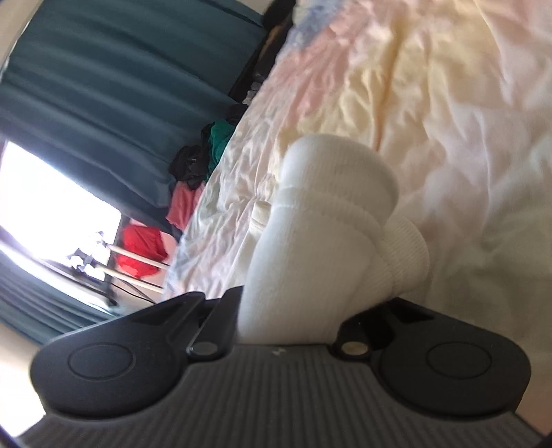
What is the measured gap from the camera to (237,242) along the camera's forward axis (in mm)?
374

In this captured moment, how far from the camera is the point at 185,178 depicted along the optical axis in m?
1.38

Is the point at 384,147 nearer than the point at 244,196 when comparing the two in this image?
Yes

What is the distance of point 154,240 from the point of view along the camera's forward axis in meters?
1.23

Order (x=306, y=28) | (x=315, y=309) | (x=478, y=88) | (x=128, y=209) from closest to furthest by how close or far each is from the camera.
1. (x=315, y=309)
2. (x=478, y=88)
3. (x=306, y=28)
4. (x=128, y=209)

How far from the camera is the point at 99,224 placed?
1.46 m

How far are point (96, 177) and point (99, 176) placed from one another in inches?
1.10

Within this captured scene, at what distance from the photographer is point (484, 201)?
112 mm

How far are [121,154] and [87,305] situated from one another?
3.627ft

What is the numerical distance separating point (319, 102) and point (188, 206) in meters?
1.11

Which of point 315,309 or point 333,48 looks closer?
point 315,309

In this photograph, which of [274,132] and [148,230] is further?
[148,230]

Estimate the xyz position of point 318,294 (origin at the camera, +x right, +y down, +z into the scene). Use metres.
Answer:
(0.010, 0.020, 0.064)

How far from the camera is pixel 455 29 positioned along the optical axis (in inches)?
5.69

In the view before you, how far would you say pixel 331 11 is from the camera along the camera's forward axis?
1.449ft

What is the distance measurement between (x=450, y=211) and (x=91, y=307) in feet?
6.70

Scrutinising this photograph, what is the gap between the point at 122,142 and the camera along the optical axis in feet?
4.26

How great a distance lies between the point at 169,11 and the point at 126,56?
41.4 centimetres

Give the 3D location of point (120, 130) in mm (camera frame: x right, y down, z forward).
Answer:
(-973, -514, 1276)

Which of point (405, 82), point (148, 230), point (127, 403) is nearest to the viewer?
point (127, 403)

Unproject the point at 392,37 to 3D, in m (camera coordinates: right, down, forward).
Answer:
(0.129, -0.206, 0.223)

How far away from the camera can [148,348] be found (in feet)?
0.17

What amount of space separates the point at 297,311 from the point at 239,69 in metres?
1.74
